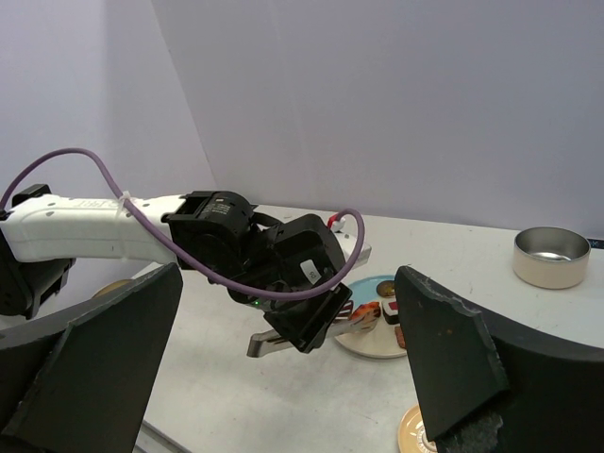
Prompt: The surface at column 464, row 157 — depth? Use a full sentence.
Response: Seen from the camera, the surface at column 464, row 157 lies at a depth of 0.806 meters.

Prompt: the depth at the surface at column 181, row 128? Use a full sentence.
Response: From where the picture was taken, the surface at column 181, row 128 is about 1.149 meters away.

Prompt: Give me the depth of the surface at column 230, row 438. Use a full sentence.
Response: In camera coordinates, the surface at column 230, row 438 has a depth of 0.539 meters.

Prompt: The surface at column 23, row 207 and the surface at column 208, row 412: which is further from the camera? Use a full sentence.
Response: Given the surface at column 23, row 207 and the surface at column 208, row 412, the farther one from the lens is the surface at column 208, row 412.

